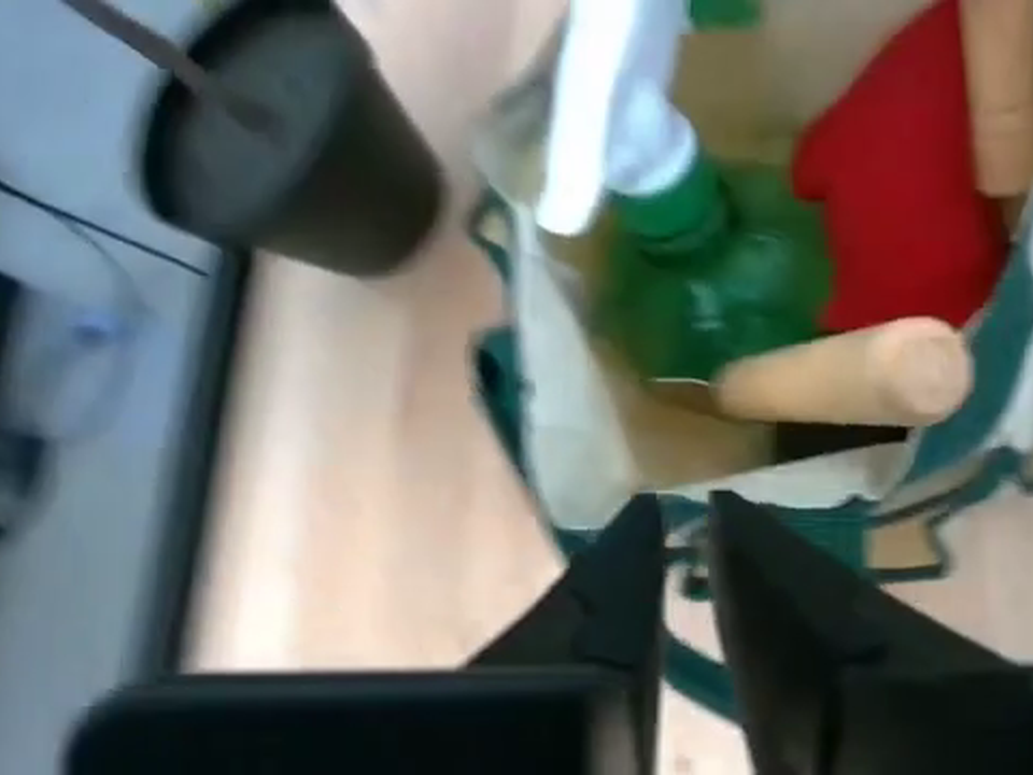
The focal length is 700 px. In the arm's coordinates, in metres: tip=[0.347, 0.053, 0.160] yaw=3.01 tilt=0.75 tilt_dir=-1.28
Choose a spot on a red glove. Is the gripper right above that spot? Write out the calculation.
Red glove: pixel (885, 153)
Where the gripper would land: (799, 578)
Gap right in the image: about 0.044 m
Gap up in the image: about 0.105 m
Image right, in the arm's axes = (cos(yaw), sin(yaw)) = (cos(3.01), sin(3.01)) = (-0.991, 0.131)
Image up, in the arm's axes = (-sin(yaw), cos(yaw)) = (-0.131, -0.991)
Move = gap right * image right + gap up * image up = 0.044 * (-0.991, 0.131) + 0.105 * (-0.131, -0.991) = (-0.057, -0.098) m
Goal = tip + move = (0.347, 0.053) + (-0.057, -0.098) = (0.290, -0.045) m
Distance to move = sqrt((-0.057)^2 + (-0.098)^2) = 0.113 m
Lined up (within 0.02 m)? 0.113 >= 0.02, so no
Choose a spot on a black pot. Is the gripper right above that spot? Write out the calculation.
Black pot: pixel (315, 190)
Where the gripper would land: (799, 578)
Gap right in the image: about -0.170 m
Gap up in the image: about 0.153 m
Image right, in the arm's axes = (cos(yaw), sin(yaw)) = (cos(3.01), sin(3.01)) = (-0.991, 0.131)
Image up, in the arm's axes = (-sin(yaw), cos(yaw)) = (-0.131, -0.991)
Move = gap right * image right + gap up * image up = -0.170 * (-0.991, 0.131) + 0.153 * (-0.131, -0.991) = (0.148, -0.174) m
Goal = tip + move = (0.347, 0.053) + (0.148, -0.174) = (0.495, -0.121) m
Distance to move = sqrt(0.148^2 + (-0.174)^2) = 0.228 m
Lined up (within 0.02 m)? 0.228 >= 0.02, so no
